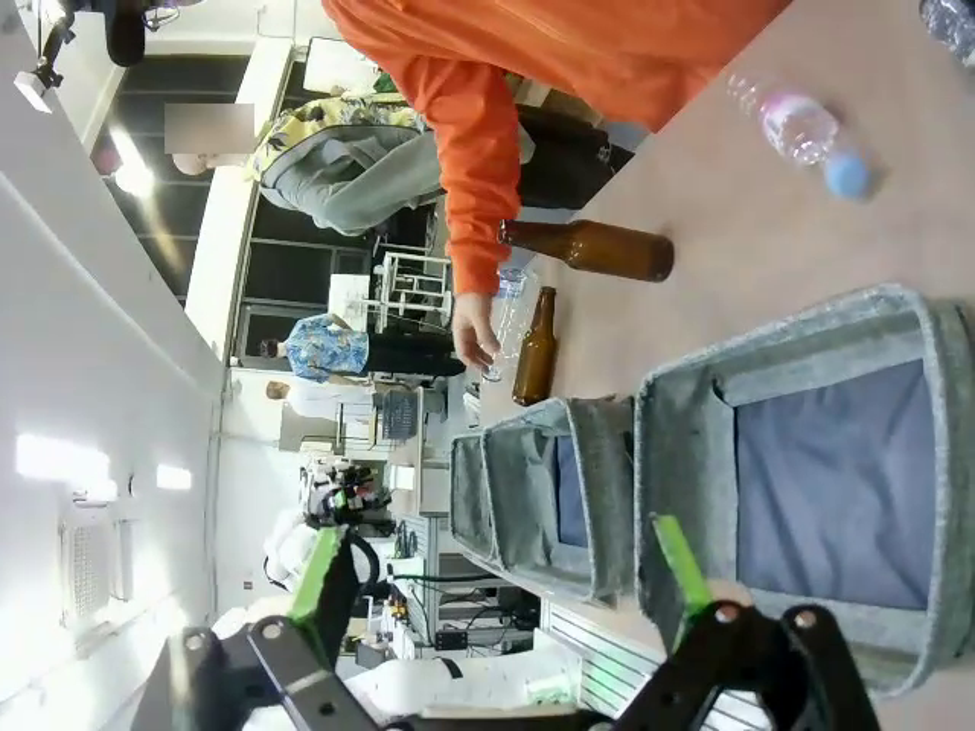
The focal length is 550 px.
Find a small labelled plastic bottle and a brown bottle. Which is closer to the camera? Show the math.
Small labelled plastic bottle: pixel (800, 128), depth ≈ 34.2 cm
Brown bottle: pixel (587, 244), depth ≈ 54.5 cm
Comparison: 34.2 < 54.5
Answer: small labelled plastic bottle
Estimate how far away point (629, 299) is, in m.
0.66
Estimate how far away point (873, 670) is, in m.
0.23
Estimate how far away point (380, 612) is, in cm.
308.0
